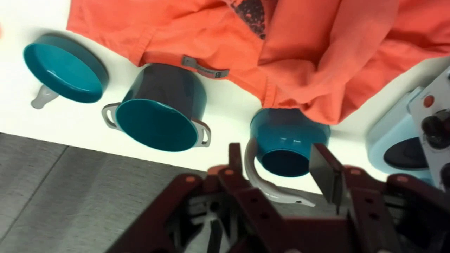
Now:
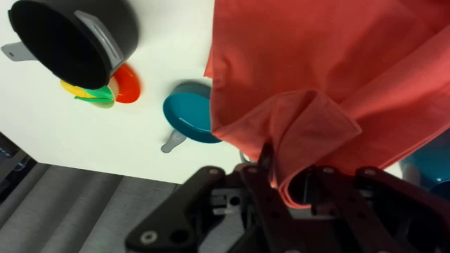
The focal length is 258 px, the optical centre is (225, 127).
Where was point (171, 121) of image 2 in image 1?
[37, 74]
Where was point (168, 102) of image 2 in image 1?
[33, 51]
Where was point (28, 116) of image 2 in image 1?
out of view
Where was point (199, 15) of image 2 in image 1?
out of view
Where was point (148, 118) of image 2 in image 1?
[12, 67]
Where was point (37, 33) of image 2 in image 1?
out of view
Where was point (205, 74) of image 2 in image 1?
[68, 27]
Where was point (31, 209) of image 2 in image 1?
out of view
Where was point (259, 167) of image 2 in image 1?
on the gripper
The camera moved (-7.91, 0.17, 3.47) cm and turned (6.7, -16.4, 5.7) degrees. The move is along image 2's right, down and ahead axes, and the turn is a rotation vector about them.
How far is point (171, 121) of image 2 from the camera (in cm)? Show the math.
Match in image 1: (37, 74)
Lens distortion: small
Without the rotation = (37, 74) rotated by (-6.7, 16.4, -5.7) degrees = (132, 123)
Disparity in x = 132 - 171 = -39 px
Pixels from centre = 132 - 225 = -93 px
Depth = (focal length * move right - pixels from centre * move ahead) / disparity = (258 * (-7.91) - (-93) * 3.47) / (-39) = (-2040.78 - (-322.71)) / (-39) = -1718.07 / (-39) = 44.1 cm
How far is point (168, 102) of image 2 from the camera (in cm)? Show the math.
Match in image 1: (33, 51)
Lens distortion: small
Without the rotation = (33, 51) rotated by (-6.7, 16.4, -5.7) degrees = (128, 104)
Disparity in x = 128 - 168 = -40 px
Pixels from centre = 128 - 225 = -97 px
Depth = (focal length * move right - pixels from centre * move ahead) / disparity = (258 * (-7.91) - (-97) * 3.47) / (-40) = (-2040.78 - (-336.59)) / (-40) = -1704.19 / (-40) = 42.6 cm
